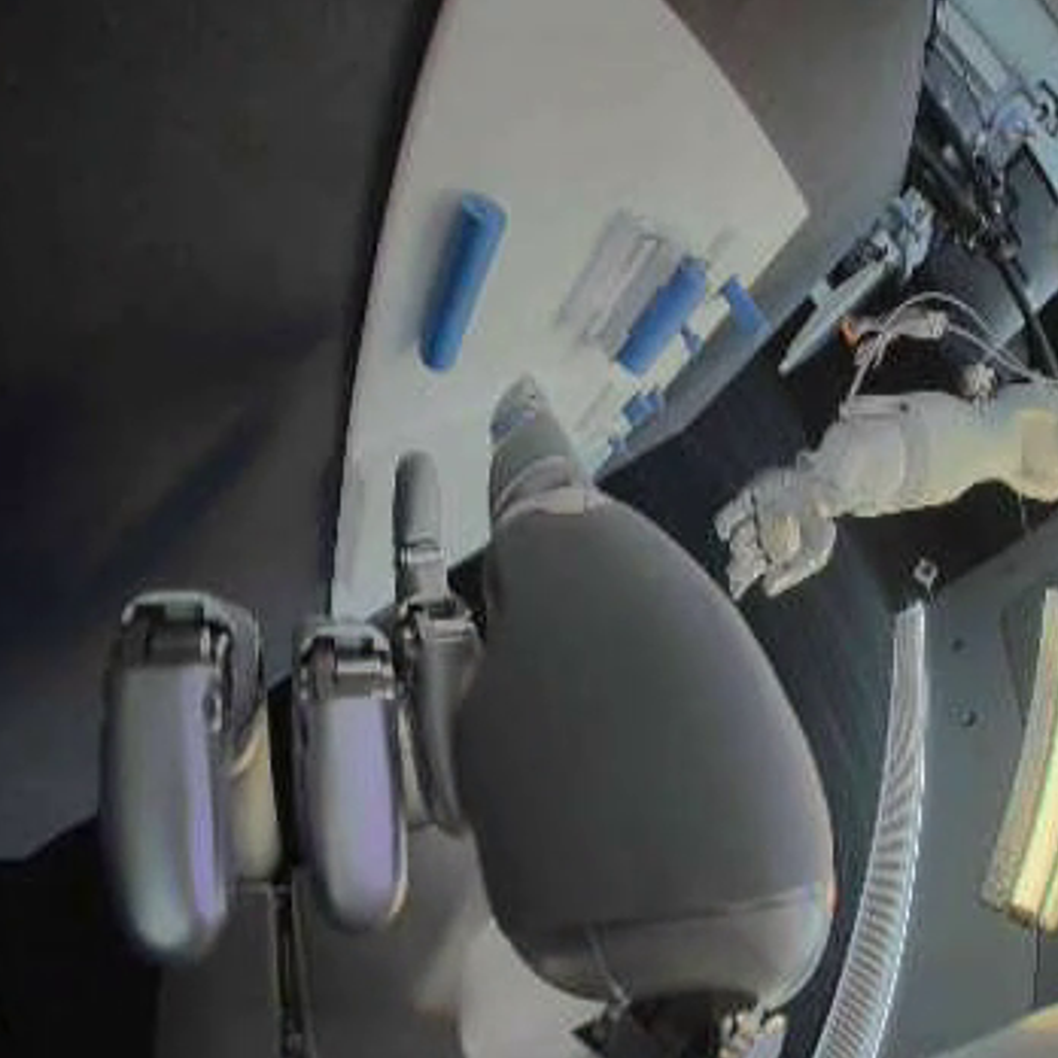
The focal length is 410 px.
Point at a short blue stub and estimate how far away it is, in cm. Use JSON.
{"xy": [478, 229], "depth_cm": 10.0}
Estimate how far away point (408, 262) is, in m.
0.111
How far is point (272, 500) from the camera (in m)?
0.160
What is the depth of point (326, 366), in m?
0.129
